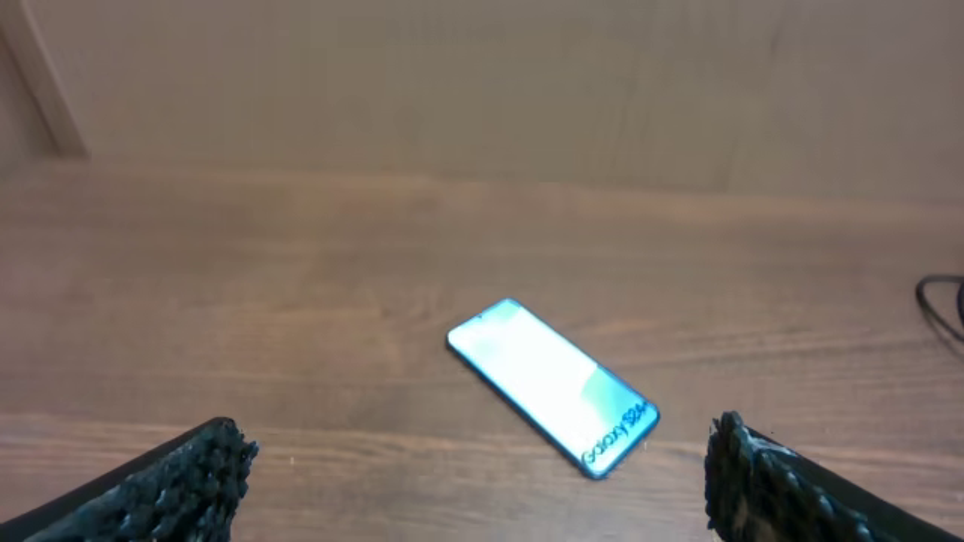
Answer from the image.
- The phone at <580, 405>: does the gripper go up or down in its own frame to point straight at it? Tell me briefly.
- Go down.
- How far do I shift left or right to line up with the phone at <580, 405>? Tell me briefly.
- I'd say 0.068 metres right.
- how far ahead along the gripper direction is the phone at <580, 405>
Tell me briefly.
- 0.196 metres forward.
